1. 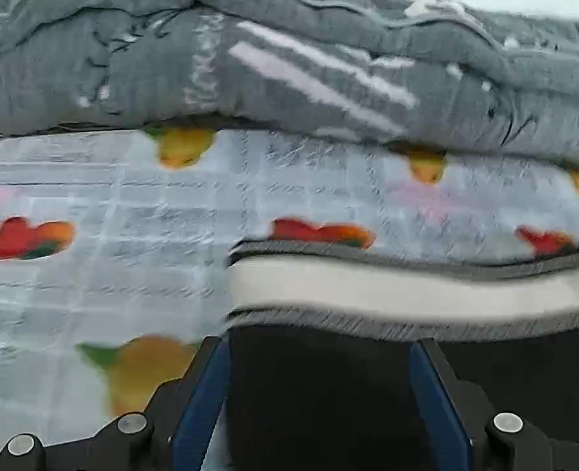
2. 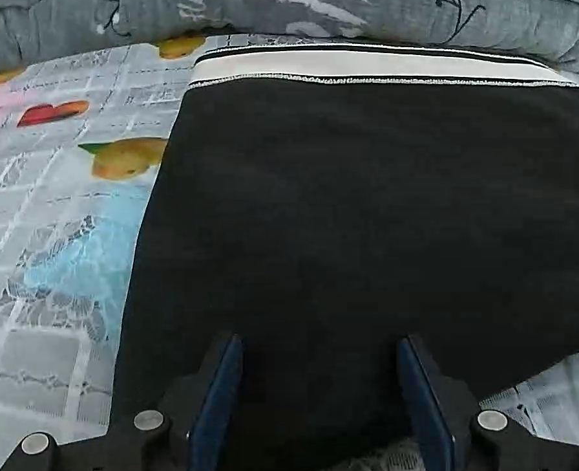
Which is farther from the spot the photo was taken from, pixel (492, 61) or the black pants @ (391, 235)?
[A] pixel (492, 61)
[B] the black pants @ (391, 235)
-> [A] pixel (492, 61)
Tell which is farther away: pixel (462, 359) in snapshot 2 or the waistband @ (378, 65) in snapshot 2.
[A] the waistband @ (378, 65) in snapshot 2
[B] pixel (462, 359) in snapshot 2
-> [A] the waistband @ (378, 65) in snapshot 2
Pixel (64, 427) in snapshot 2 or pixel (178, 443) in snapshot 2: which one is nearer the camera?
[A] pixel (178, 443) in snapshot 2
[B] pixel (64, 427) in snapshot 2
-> [A] pixel (178, 443) in snapshot 2
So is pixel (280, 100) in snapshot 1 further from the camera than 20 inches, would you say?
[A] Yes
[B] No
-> [B] No
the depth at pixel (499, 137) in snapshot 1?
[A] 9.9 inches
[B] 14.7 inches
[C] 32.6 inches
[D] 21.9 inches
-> [B] 14.7 inches
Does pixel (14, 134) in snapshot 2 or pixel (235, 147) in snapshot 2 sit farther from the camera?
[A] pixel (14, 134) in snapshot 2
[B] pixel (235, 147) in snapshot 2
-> [A] pixel (14, 134) in snapshot 2
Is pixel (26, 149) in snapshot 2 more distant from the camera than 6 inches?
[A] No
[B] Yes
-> [B] Yes
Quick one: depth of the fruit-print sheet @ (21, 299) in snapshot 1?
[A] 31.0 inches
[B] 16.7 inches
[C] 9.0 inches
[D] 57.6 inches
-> [C] 9.0 inches
